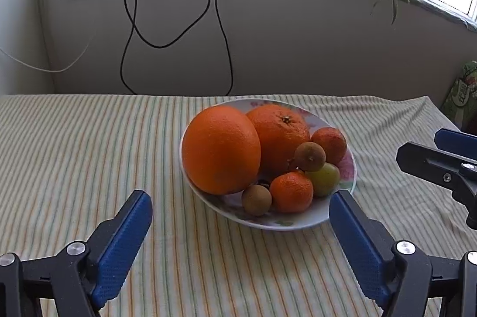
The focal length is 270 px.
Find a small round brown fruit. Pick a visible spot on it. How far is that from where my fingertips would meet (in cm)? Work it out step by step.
Where the fingertips would meet: at (240, 192), depth ≈ 13.1 cm
Small round brown fruit: at (257, 198), depth ≈ 20.3 cm
Ahead = object depth - fingertip depth = 20.3 - 13.1 = 7.2 cm
Right of the fingertips ≈ 1.3 cm
Down from the fingertips ≈ 2.5 cm
Distance = √(ahead² + right² + down²) = √(7.2² + 1.3² + 2.5²) = 7.7 cm
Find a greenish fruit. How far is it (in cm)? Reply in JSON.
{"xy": [324, 181], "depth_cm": 22.8}
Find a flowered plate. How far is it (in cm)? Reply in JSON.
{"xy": [228, 204], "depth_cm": 21.6}
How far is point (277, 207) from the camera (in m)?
0.21
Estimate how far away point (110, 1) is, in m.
0.44
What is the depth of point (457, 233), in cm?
21.9
